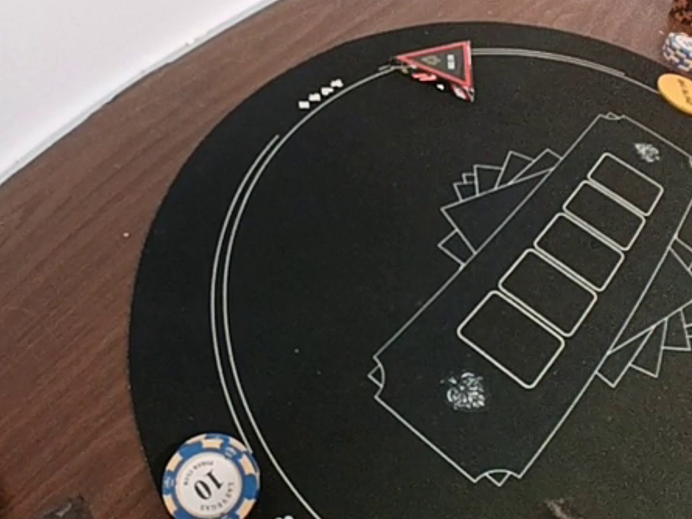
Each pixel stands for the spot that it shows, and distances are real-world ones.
The spot at (526, 350) and the spot at (232, 415) sit about 14 centimeters from each other.
Taking depth into account, the spot at (537, 327) and the spot at (487, 282) are 3 centimeters apart.
From the look of it, the spot at (493, 463) is 21 centimeters from the camera.
Seen from the camera, the spot at (526, 350) lies at a depth of 24 centimeters.
